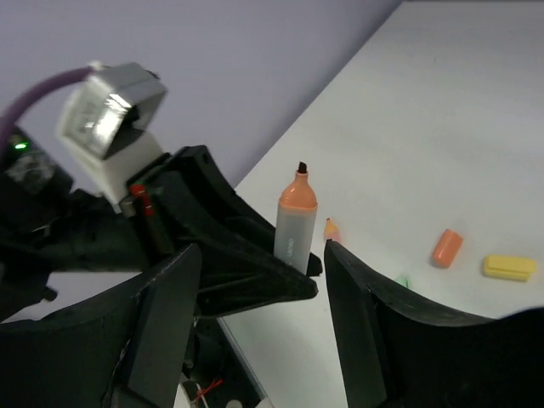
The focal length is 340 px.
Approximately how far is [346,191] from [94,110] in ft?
1.36

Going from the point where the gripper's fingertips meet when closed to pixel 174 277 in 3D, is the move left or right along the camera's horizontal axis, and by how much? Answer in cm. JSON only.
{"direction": "left", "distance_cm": 2.7}

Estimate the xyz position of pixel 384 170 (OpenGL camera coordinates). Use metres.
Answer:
(0.167, 0.054, -0.506)

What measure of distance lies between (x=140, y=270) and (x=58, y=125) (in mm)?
421

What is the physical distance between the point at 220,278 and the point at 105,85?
12.8 centimetres

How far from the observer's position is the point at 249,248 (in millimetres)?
210

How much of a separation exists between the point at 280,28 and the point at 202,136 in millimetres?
251

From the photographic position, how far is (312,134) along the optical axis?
644 mm

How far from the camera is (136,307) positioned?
0.08 meters

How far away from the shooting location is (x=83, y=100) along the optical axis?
0.17 m

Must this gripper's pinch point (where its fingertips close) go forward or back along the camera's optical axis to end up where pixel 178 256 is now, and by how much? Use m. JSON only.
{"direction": "back", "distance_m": 0.025}

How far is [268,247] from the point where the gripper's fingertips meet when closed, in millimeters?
78

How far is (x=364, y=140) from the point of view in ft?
1.84

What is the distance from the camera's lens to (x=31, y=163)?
19.8cm

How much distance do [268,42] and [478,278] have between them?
524mm

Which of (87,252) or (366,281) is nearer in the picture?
(366,281)

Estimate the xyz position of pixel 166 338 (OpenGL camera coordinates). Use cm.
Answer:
(-3.2, -4.0, -10.1)

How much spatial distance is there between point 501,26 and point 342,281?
2.011ft

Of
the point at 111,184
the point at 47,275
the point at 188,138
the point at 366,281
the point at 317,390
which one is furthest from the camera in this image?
the point at 188,138

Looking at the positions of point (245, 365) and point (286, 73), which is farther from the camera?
point (286, 73)

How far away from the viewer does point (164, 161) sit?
0.22m

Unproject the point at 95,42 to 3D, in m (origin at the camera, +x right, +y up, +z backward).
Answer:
(-0.264, 0.244, -0.493)

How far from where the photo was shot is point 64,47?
1.566ft

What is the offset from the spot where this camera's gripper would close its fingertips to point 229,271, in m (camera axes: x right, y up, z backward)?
(-0.023, -0.022, -0.065)

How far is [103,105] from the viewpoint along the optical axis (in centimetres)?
16.5

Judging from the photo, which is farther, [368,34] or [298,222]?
[368,34]

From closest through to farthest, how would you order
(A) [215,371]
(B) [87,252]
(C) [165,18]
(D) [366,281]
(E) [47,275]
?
(D) [366,281]
(B) [87,252]
(E) [47,275]
(A) [215,371]
(C) [165,18]
